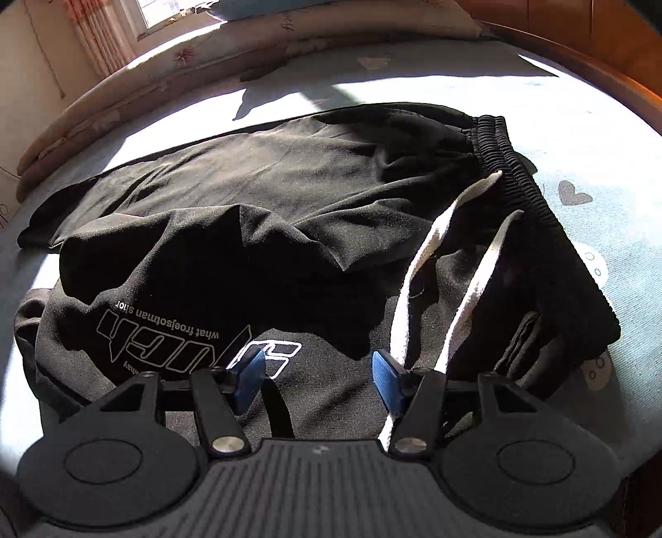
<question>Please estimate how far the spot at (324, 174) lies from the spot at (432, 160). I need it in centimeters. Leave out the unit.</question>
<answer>9.8</answer>
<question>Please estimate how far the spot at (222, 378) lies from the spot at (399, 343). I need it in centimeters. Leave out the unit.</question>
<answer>8.8</answer>
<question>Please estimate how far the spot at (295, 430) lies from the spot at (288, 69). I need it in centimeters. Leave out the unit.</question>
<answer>77.1</answer>
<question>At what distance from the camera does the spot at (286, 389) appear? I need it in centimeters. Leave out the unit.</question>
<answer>15.7</answer>
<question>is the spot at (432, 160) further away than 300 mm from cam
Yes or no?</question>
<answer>no</answer>
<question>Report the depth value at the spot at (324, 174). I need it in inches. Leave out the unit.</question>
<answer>10.6</answer>
